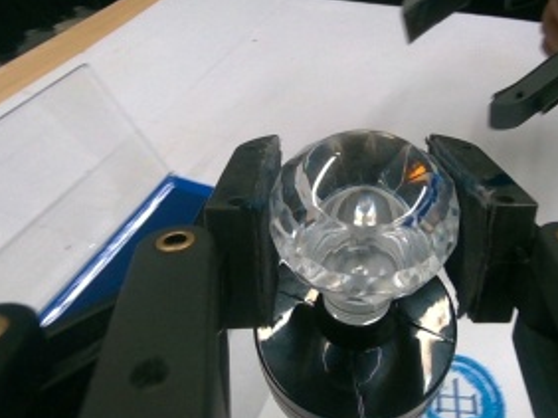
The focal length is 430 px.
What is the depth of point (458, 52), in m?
0.421
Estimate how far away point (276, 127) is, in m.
0.347
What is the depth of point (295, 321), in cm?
10.9
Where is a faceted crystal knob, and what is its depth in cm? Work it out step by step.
Pixel: (365, 212)
Endpoints: (304, 149), (422, 282)
Size in pixels = √((422 - 304)² + (282 - 149)²) = 178 px
True size ≈ 4.0 cm
Depth = focal length · true size / size in pixels = 430 · 4.0 / 178 = 9.7 cm
